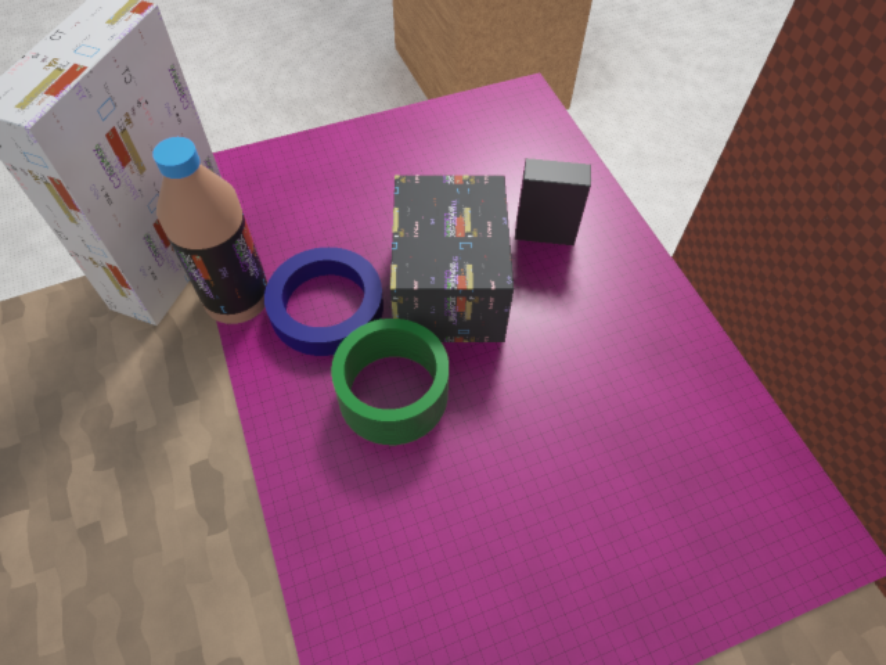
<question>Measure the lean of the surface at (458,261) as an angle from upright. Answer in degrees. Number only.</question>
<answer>90</answer>
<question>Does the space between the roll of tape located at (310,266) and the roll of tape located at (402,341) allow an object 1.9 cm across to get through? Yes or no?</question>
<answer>no</answer>
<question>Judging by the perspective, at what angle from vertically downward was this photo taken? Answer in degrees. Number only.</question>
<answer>32</answer>
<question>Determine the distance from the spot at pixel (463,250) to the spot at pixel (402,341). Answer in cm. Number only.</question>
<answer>9.5</answer>
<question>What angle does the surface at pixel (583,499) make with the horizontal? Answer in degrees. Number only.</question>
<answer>0</answer>
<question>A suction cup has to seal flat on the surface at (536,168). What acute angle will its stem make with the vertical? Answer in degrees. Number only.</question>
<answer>0</answer>
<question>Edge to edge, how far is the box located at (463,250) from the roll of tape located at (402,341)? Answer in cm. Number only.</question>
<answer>0.5</answer>
